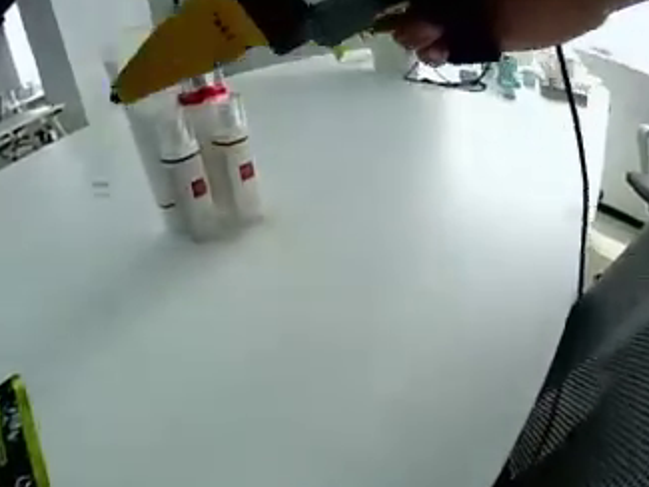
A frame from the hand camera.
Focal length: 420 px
From the camera's viewpoint, is the spot at pixel column 58, row 390 closer in than the spot at pixel column 388, row 8? Reply YES or NO.

NO

I want to know how far the spot at pixel column 74, row 466 is from the camera. I need it in inches. Digits only.

6.8

how far the spot at pixel column 220, row 474 from the spot at pixel column 290, row 472
I need it in inches. Digits only.

1.4

Report the point-to-point distance between the spot at pixel column 204, row 276 and the spot at pixel column 74, row 466. I need it in inches. Digits only.

7.0

Camera-to-spot at pixel column 220, row 474 range in inches? Digits only.

6.9

Estimate the camera's range to the spot at pixel column 444, row 36. I need it in inches. Digits only.

7.4

Straight-line distance, the spot at pixel column 58, row 390 to the spot at pixel column 388, row 8 in inches? Digits only.

11.2

